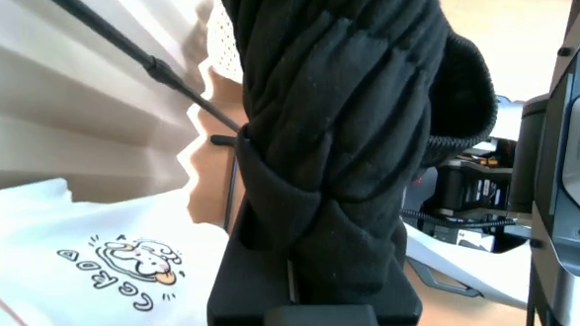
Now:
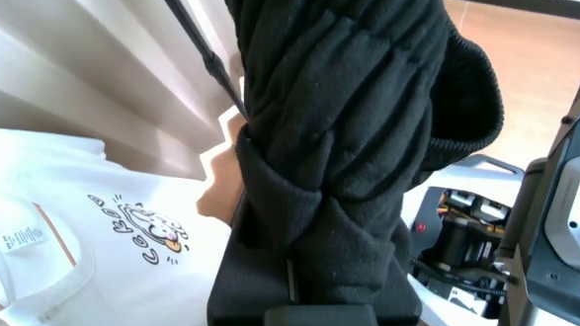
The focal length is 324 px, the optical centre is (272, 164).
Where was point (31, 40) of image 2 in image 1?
out of view
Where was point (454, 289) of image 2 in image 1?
[460, 232]
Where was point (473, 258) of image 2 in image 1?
[473, 198]
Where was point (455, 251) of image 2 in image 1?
[455, 194]
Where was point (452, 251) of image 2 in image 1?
[451, 195]
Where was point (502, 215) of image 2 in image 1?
[493, 147]
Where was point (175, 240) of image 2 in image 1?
[167, 271]
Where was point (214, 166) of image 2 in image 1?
[195, 163]
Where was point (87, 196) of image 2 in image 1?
[57, 252]
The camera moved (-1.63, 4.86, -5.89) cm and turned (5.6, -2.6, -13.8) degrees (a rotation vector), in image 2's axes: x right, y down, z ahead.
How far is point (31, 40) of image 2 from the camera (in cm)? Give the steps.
Match in image 1: out of view, so can't triangulate
Estimated depth ≈ 55.8 cm
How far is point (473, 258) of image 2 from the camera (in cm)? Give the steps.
Match in image 1: (473, 198)
Lens distortion: small
With the camera's turn undone = (473, 198) rotated by (-5.6, 2.6, 13.8) degrees = (480, 283)
Shift in y = 283 − 258 = 25 px
Pixels from centre = 283 − 164 = 119 px
Depth = (focal length × move down − pixels from centre × move ahead) ÷ shift = (324 × 4.86 − 119 × (-5.89)) ÷ 25 = (1574.64 − (-700.91)) ÷ 25 = 2275.55 ÷ 25 = 91.0 cm
